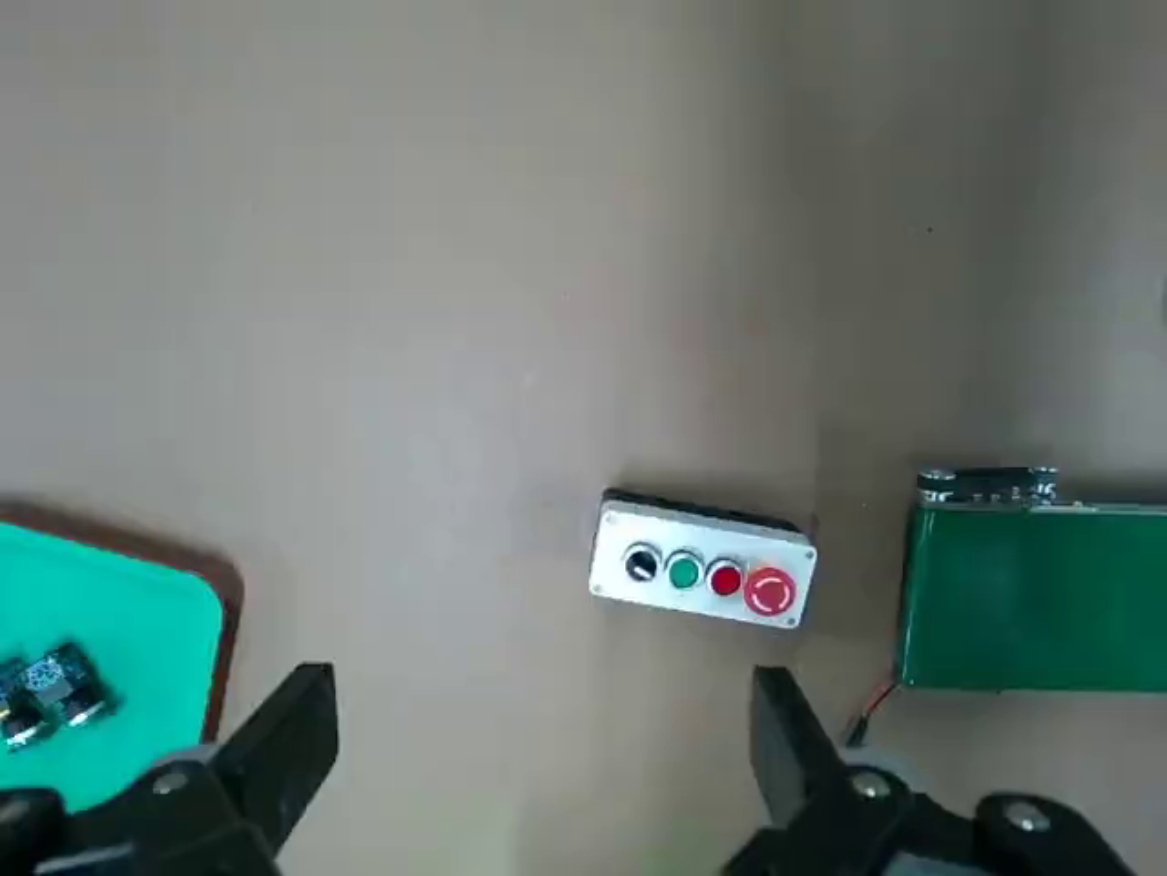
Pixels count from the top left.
Query: Is the width of the round red button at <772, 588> smaller than 91 millimetres? Yes or no?
Result: Yes
Query: Tell me which way the round red button should move sideways to be centred in the frame.
Result: left
Query: How must the round red button at <772, 588> translate in the camera frame (left/right, up/down, forward/back) to arrive where the control box at <666, 555> is? (in mm)
Result: left by 78 / up by 23 / forward by 15
